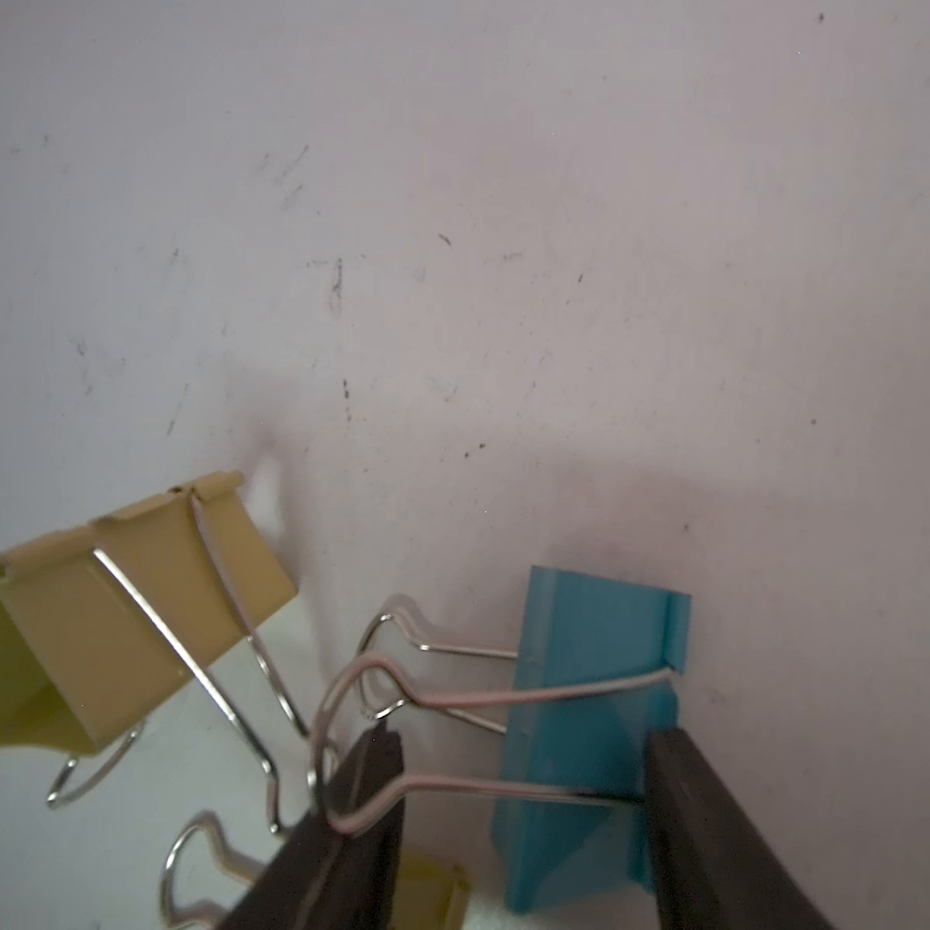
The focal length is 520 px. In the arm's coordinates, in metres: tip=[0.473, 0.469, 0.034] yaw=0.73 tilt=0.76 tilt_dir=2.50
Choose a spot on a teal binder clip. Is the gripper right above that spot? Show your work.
Teal binder clip: pixel (601, 653)
Going straight down, the gripper lands at: (538, 761)
Gap right in the image ≈ 0.012 m
Gap up in the image ≈ 0.018 m
Image right, in the arm's axes = (cos(yaw), sin(yaw)) = (cos(0.73), sin(0.73)) = (0.745, 0.667)
Image up, in the arm's axes = (-sin(yaw), cos(yaw)) = (-0.667, 0.745)
Move = gap right · image right + gap up · image up = 0.012 · (0.745, 0.667) + 0.018 · (-0.667, 0.745) = (-0.003, 0.021) m
Target = tip + move = (0.473, 0.469) + (-0.003, 0.021) = (0.470, 0.490) m
Length of the move = √((-0.003)² + 0.021²) = 0.021 m
Lined up (within 0.02 m)? 0.021 ≥ 0.02, so no
